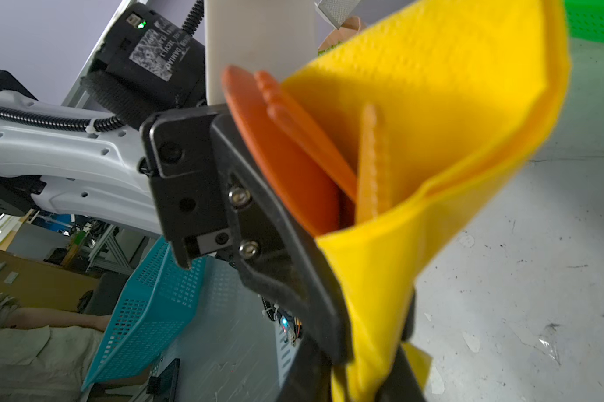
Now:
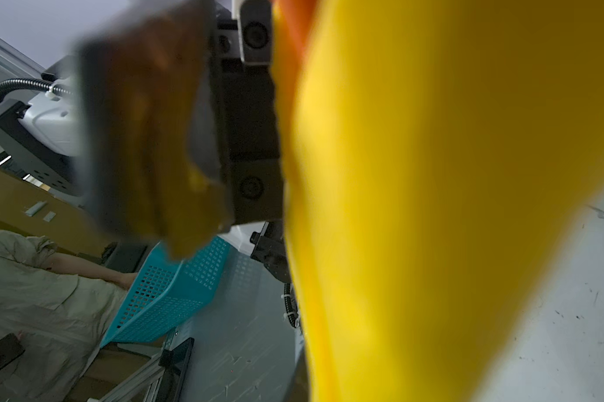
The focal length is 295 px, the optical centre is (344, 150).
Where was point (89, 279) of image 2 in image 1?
[62, 328]
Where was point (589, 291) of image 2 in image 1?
[509, 222]
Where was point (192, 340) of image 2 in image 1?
[178, 360]
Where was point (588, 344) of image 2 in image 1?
[510, 266]
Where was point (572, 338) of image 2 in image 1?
[498, 264]
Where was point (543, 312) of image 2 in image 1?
[476, 248]
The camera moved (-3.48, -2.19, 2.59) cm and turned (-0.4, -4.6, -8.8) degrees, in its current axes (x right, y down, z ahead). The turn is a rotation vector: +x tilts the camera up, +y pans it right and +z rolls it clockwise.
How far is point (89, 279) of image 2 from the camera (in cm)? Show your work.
Same point in image 1: (62, 328)
Lens distortion: small, but non-square pixels can throw off triangulation
Depth ≈ 125.3 cm
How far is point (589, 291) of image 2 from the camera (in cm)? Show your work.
Same point in image 1: (509, 222)
Lens distortion: small, but non-square pixels can throw off triangulation
Depth ≈ 24.2 cm
